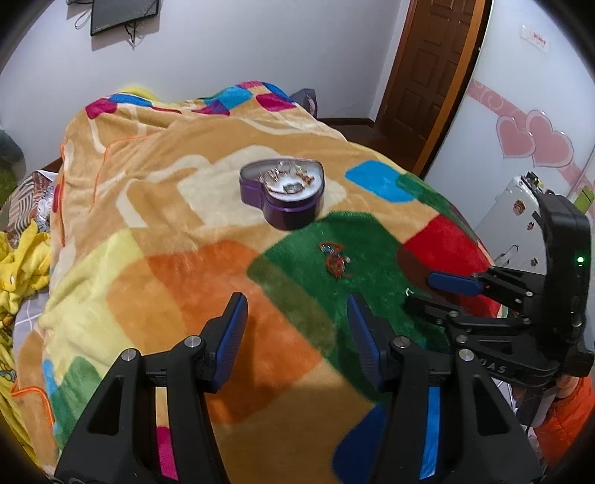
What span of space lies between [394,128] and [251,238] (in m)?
2.14

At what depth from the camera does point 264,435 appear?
0.10m

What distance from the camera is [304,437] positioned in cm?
9.9

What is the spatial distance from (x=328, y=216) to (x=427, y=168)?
119.0cm

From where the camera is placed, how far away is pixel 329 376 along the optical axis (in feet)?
0.43

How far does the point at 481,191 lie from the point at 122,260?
1.30m

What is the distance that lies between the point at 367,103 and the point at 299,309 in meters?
2.32

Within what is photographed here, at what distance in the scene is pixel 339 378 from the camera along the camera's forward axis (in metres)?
0.13

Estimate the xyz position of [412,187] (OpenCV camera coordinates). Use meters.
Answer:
(0.179, -0.082, 0.319)

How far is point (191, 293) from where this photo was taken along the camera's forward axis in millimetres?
144

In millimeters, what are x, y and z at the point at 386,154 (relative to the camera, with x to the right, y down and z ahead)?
(739, -712, 1714)

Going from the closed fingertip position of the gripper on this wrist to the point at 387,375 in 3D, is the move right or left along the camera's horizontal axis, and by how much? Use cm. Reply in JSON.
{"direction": "right", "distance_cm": 3.1}

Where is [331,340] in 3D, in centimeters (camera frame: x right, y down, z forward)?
(2.4, 7.3, 15.5)

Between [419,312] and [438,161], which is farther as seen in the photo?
[438,161]

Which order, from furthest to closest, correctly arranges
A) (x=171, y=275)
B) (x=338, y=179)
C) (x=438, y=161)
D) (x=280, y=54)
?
(x=280, y=54) → (x=438, y=161) → (x=338, y=179) → (x=171, y=275)

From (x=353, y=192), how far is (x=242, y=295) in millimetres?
216

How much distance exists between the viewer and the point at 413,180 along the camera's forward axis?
1.131 feet

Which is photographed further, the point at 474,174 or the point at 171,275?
the point at 474,174

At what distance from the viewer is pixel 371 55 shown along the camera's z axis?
1.43 metres

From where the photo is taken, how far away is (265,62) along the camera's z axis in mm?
1172

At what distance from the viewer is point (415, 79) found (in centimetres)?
139.2

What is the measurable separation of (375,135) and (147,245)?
2.21 metres

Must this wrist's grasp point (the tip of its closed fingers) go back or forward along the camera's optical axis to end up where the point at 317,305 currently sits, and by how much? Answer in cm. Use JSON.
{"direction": "forward", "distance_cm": 4.7}

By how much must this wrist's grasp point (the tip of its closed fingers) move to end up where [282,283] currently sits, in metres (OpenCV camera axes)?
(-0.013, 0.001, 0.057)

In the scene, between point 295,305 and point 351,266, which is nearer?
point 295,305

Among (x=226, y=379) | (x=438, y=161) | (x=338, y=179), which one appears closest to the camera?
(x=226, y=379)

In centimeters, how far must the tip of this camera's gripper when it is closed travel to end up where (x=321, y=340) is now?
4.8
